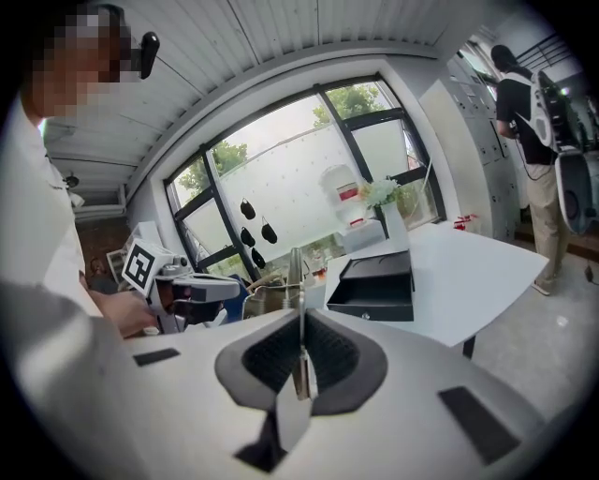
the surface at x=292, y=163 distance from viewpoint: 1.55 m
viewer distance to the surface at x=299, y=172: 1.56 m
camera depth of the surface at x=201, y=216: 1.80 m
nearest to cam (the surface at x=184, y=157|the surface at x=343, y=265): The surface at x=343, y=265
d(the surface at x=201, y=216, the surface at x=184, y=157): 0.94 m
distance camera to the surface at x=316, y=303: 1.42 m
